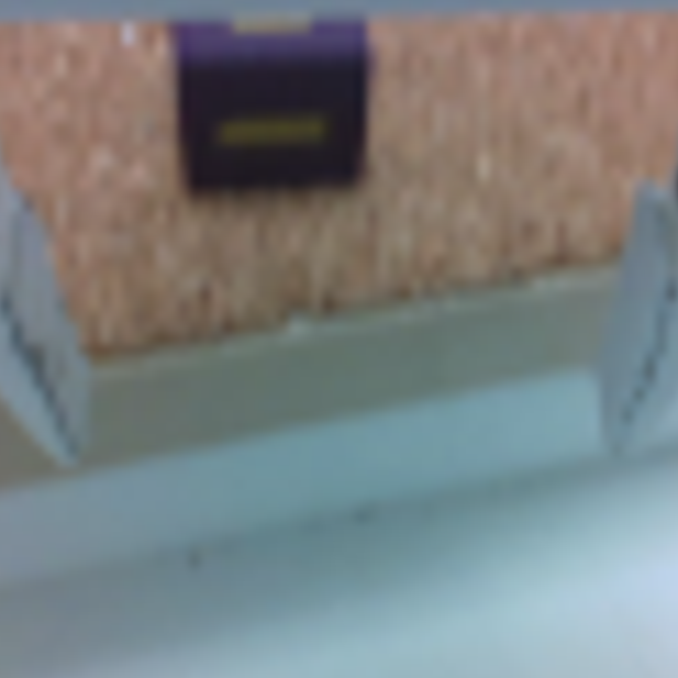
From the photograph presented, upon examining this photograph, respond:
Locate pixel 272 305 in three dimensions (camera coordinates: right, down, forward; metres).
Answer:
(-0.012, -0.006, 0.218)

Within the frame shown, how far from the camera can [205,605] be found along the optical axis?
0.295 meters

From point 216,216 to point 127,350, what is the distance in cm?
3.4

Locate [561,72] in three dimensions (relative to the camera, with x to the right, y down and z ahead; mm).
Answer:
(49, -58, 258)

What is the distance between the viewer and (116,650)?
288mm

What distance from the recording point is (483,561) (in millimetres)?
306

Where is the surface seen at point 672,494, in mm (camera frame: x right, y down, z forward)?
(92, 43, 321)

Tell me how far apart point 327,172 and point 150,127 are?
0.039 m

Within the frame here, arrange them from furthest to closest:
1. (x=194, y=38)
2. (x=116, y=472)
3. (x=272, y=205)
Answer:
(x=116, y=472), (x=272, y=205), (x=194, y=38)

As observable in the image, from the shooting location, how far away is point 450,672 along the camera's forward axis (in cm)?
28.8

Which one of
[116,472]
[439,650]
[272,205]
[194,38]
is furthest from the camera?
[439,650]

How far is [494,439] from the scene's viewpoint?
0.977 ft

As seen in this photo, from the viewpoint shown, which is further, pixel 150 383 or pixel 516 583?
pixel 516 583

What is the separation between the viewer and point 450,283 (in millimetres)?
224

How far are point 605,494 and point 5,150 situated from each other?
181mm

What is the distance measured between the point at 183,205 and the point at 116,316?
1.13 inches

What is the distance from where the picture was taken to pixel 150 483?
271mm

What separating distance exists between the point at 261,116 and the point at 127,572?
137 millimetres

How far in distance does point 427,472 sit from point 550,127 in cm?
10.0

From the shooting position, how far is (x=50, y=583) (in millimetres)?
296

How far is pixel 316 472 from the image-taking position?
289 millimetres

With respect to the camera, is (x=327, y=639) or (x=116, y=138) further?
(x=327, y=639)

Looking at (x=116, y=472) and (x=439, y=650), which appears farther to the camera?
(x=439, y=650)
